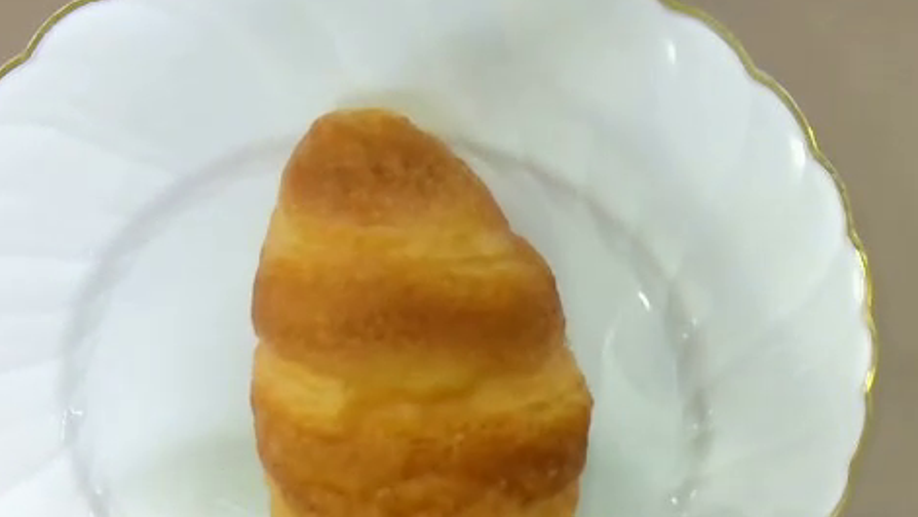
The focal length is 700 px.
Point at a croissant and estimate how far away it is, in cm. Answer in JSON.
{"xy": [420, 402], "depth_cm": 9.4}
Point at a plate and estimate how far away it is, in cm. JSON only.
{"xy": [32, 205], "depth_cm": 12.3}
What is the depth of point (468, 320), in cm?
9.5
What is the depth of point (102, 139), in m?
0.12
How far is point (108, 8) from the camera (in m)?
0.11
